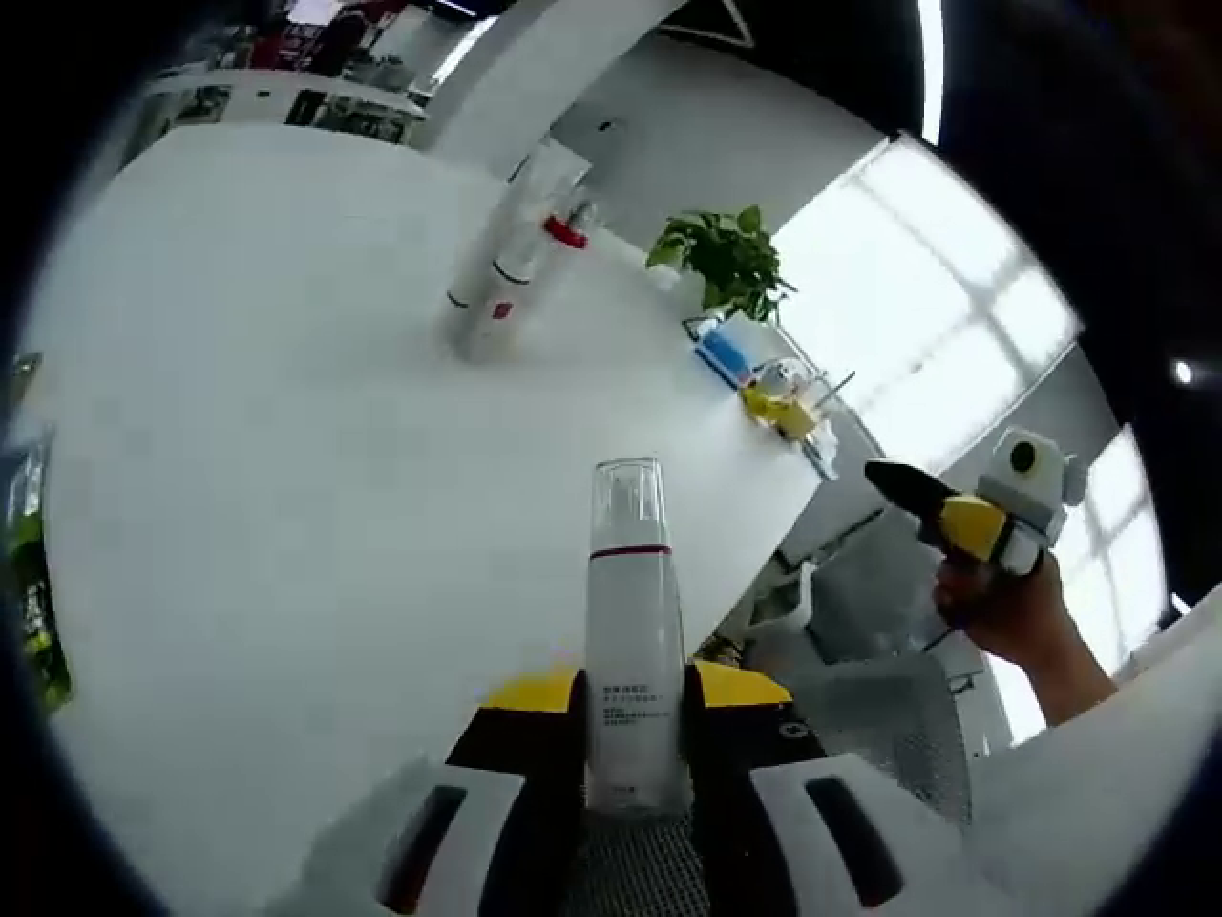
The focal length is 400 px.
- With focus locked on the potted plant, does the white bottle located at (634, 640) sit in front of the focus or behind the focus?
- in front of the focus
- Moving straight at a fixed speed, which of the white bottle located at (634, 640) or the potted plant would take the camera fewer seconds to touch?
- the white bottle
